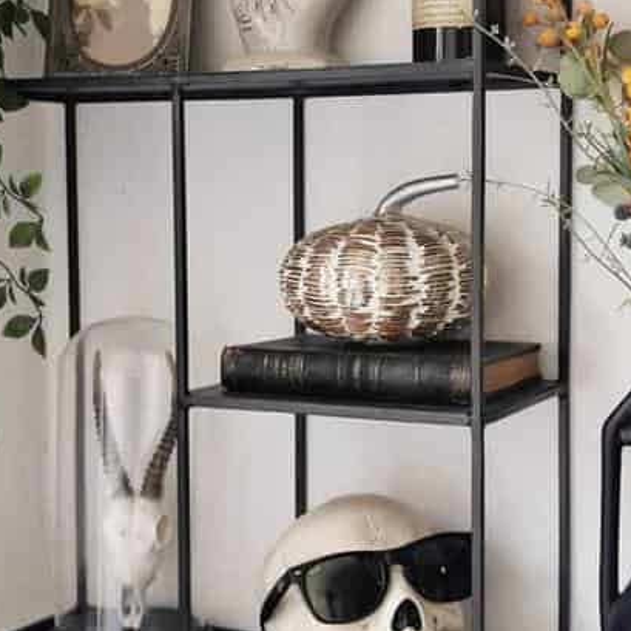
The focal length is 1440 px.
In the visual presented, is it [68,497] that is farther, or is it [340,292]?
[68,497]

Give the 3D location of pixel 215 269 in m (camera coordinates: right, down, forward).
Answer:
(-0.11, -0.05, 1.58)

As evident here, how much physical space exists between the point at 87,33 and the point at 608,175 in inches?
23.0

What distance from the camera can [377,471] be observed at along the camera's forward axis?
150 cm

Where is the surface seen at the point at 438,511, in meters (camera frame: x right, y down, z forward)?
(0.13, 0.20, 1.47)

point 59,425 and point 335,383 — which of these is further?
point 59,425

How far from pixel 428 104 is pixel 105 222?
0.42 m

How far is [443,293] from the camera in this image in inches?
50.8

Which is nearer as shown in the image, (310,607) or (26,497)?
(310,607)

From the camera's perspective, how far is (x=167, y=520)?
1.48 metres

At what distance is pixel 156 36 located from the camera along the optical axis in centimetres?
147

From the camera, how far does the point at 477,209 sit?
119 centimetres

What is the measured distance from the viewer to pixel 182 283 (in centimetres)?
135

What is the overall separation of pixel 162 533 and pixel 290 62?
1.61 feet

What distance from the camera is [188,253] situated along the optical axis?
160 centimetres

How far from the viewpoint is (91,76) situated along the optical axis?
1.40 metres

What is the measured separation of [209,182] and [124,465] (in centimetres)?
32

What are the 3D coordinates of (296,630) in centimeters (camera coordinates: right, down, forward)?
(-2, 29, 135)

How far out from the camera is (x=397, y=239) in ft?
4.24

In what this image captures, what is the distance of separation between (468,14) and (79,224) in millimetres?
584

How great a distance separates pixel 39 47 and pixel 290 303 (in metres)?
0.49
